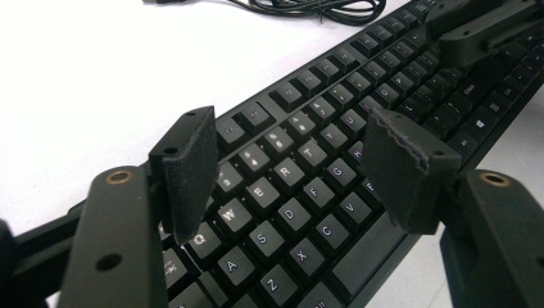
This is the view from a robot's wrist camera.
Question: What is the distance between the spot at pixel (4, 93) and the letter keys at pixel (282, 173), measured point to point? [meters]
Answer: about 0.189 meters

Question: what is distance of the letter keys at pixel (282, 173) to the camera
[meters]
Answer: about 0.153 meters

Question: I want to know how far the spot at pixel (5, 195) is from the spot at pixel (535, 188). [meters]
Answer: about 0.330 meters

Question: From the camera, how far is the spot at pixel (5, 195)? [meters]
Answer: about 0.149 meters

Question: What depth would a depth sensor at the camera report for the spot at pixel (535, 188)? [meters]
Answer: about 0.192 meters

